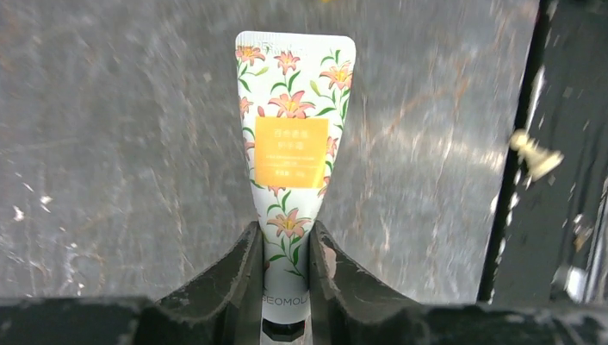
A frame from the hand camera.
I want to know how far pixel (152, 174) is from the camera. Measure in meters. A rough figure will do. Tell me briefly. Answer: The camera is separated from pixel (152, 174) by 0.28 meters.
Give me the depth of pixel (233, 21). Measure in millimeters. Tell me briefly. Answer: Looking through the camera, pixel (233, 21) is about 281 millimeters away.
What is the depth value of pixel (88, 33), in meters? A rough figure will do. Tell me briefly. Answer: The distance from the camera to pixel (88, 33) is 0.29 meters.
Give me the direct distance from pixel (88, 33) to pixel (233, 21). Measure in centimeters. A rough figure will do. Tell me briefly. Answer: In the real scene, pixel (88, 33) and pixel (233, 21) are separated by 12 centimeters, point to point.
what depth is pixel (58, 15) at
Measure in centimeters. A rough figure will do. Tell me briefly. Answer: The camera sees pixel (58, 15) at a depth of 29 centimeters.
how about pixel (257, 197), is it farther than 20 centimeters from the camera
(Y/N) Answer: N
